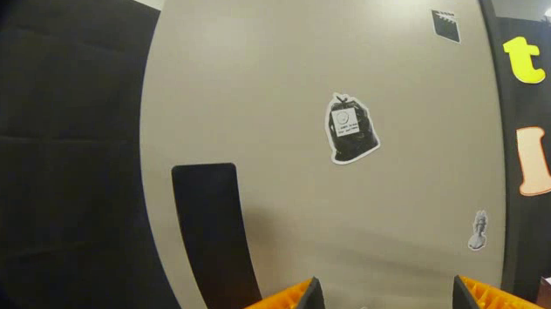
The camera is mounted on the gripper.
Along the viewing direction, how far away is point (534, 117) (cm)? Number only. 78.8
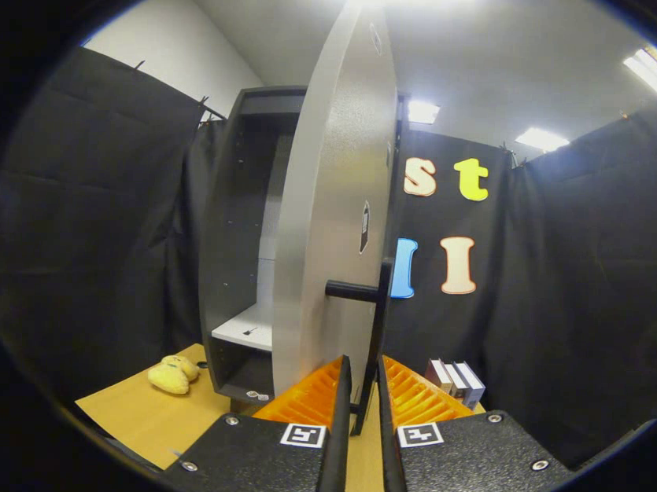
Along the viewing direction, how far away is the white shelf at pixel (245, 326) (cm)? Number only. 57.0
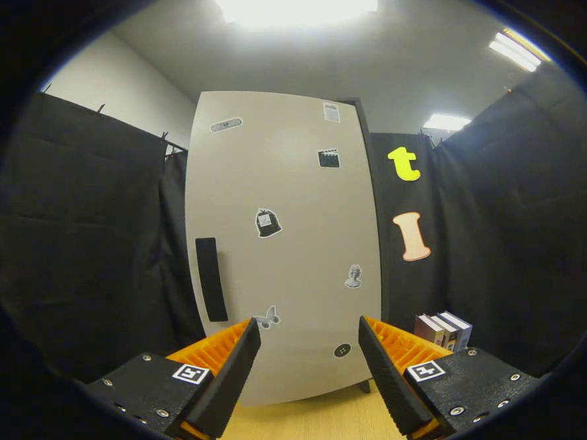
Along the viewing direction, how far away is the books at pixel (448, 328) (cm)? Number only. 40.6
